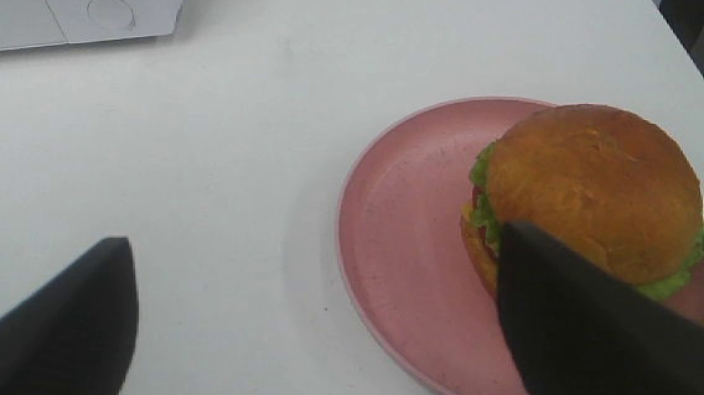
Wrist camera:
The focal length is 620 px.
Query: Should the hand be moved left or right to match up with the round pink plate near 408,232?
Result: right
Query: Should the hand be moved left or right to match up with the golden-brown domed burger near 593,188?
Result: right
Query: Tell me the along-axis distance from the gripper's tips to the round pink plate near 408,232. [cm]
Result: 25.1
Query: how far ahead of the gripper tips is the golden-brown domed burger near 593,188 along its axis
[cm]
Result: 16.4
